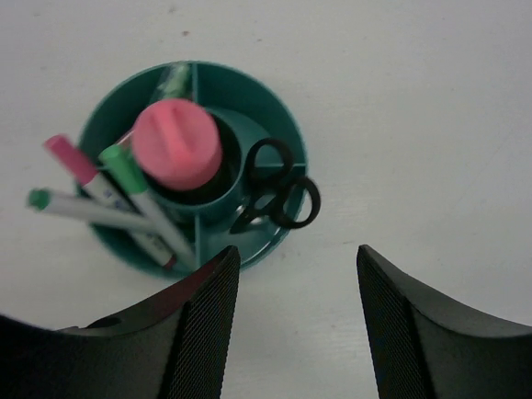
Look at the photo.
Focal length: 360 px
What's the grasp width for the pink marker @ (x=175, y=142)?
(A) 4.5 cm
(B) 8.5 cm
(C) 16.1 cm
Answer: (A)
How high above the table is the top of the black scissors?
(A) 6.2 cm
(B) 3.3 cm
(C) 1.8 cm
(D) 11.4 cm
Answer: (D)
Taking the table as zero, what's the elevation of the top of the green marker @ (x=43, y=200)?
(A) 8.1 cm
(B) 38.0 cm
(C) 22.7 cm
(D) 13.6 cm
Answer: (D)
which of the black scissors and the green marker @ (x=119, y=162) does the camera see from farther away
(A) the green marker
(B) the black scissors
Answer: (B)
